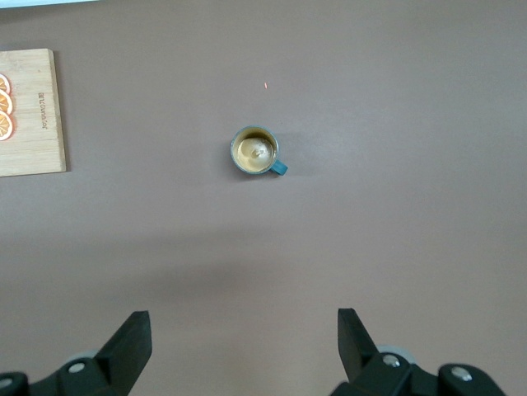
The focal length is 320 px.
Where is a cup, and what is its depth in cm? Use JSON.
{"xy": [255, 144], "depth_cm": 63.4}
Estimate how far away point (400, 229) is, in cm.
63.9
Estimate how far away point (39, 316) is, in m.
0.654
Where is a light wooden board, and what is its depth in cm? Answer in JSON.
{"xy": [34, 148], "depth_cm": 62.8}
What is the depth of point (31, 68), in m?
0.623
